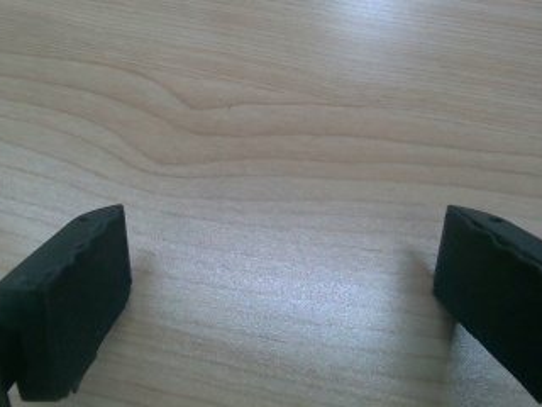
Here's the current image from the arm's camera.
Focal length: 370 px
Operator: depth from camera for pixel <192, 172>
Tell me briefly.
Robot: Looking through the camera, pixel <192, 172> is about 0.120 m away.
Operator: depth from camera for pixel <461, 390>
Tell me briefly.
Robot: Looking through the camera, pixel <461, 390> is about 0.096 m away.
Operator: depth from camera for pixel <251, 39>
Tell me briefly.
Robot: Looking through the camera, pixel <251, 39> is about 0.148 m away.
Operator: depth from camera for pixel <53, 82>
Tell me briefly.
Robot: Looking through the camera, pixel <53, 82> is about 0.134 m away.
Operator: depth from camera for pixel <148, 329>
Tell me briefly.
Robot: Looking through the camera, pixel <148, 329> is about 0.098 m away.
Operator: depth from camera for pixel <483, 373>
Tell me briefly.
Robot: Looking through the camera, pixel <483, 373> is about 0.098 m away.
